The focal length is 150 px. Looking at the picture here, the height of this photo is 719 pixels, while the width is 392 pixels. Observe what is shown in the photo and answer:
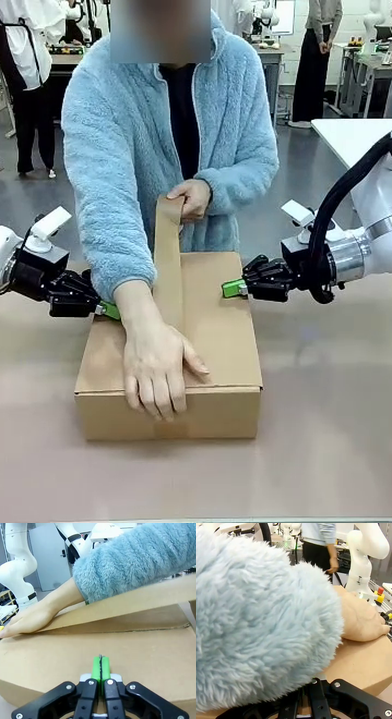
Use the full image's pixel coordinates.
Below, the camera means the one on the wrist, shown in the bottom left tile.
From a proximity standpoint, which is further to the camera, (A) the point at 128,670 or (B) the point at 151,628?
(B) the point at 151,628

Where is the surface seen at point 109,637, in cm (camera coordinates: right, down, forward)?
(1.6, 2.4, 20.3)

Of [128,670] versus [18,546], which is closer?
[128,670]

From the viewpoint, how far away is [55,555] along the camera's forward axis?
11.578 feet

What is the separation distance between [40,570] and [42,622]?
13.499ft

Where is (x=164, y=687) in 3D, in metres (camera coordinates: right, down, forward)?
(0.064, 0.063, 0.119)

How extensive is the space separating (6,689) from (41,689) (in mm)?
90

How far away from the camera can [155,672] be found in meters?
0.137

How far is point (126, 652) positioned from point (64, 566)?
3.940 metres

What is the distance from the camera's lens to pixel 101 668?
0.134 meters

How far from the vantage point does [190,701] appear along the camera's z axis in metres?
0.105

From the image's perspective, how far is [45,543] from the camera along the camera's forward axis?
3352 millimetres

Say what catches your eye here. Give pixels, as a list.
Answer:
- strip (141, 600)

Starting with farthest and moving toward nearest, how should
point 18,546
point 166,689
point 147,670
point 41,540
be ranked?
1. point 41,540
2. point 18,546
3. point 147,670
4. point 166,689

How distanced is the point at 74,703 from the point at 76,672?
5.8cm

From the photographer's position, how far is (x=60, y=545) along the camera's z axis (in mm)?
3386

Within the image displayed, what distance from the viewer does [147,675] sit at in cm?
13.6

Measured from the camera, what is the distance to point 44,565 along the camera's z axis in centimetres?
368.8
